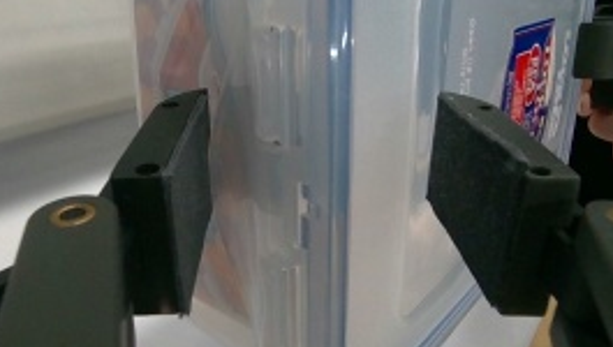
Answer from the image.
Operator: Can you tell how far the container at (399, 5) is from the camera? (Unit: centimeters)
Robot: 10.9 centimeters
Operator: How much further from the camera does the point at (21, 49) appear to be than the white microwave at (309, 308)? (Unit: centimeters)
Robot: I can't tell, because I don't see any white microwave.
